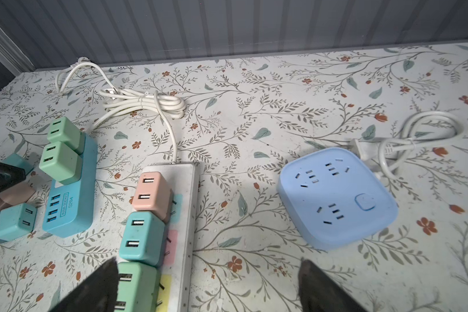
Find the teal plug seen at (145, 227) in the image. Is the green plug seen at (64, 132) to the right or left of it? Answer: Left.
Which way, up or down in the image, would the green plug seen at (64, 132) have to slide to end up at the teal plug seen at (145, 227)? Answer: Down.
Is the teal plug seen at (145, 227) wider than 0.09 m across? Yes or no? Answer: No.
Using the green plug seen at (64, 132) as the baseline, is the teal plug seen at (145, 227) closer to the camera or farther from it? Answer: Closer.
